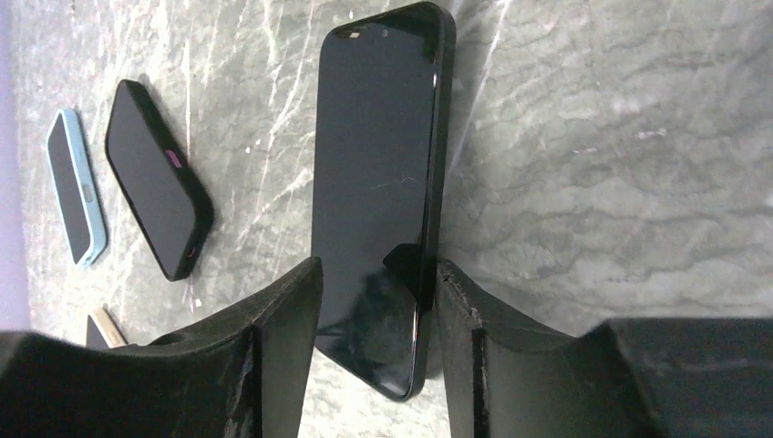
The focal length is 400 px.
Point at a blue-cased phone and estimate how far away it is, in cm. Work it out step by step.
Location: (78, 209)
Opposite edges: (57, 113), (92, 262)
Apparent span = √((92 - 57)² + (262 - 113)²) = 153 px
Actual span ≈ 15.5 cm
Distance = focal length · actual span / apparent span = 400 · 15.5 / 153 = 40.5 cm
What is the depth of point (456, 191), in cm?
14.8
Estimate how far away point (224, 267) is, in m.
0.250
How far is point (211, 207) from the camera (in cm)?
25.0
